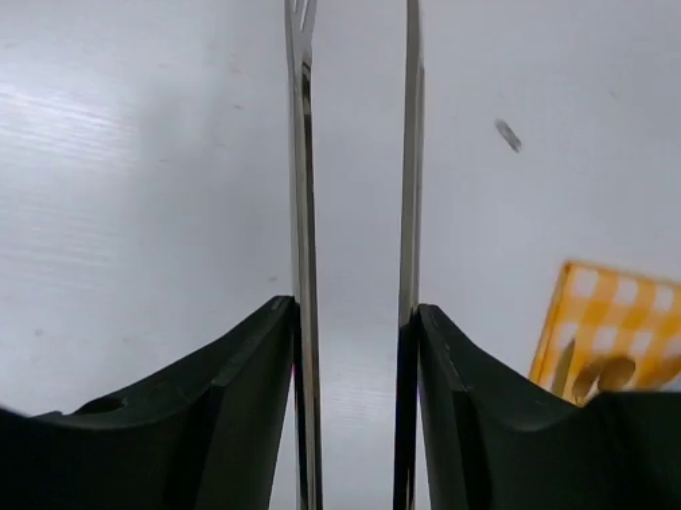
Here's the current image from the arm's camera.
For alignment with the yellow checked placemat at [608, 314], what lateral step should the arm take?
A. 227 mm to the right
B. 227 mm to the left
A.
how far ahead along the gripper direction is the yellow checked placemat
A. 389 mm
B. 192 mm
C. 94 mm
B.
